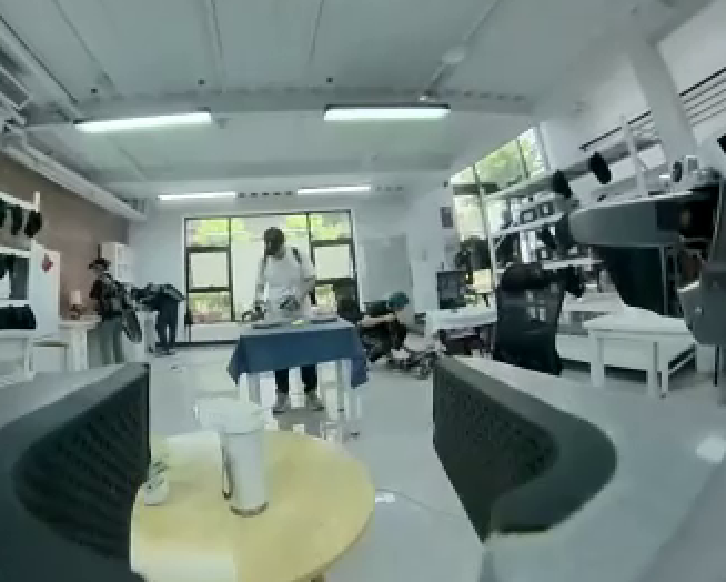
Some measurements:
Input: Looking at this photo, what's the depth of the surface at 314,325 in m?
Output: Close to 2.54 metres.
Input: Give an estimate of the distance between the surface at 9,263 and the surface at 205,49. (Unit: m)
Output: It comes to 2.39 metres.
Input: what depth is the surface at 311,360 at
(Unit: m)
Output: About 2.36 metres.
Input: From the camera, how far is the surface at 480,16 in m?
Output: The surface at 480,16 sits about 1.98 metres away.
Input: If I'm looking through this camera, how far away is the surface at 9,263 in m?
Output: About 1.84 metres.
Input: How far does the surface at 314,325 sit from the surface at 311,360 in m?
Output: Close to 0.29 metres.
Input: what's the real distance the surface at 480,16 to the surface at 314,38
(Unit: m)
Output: Looks like 1.32 metres.
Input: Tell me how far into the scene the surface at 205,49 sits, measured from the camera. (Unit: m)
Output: Depth: 1.91 metres.
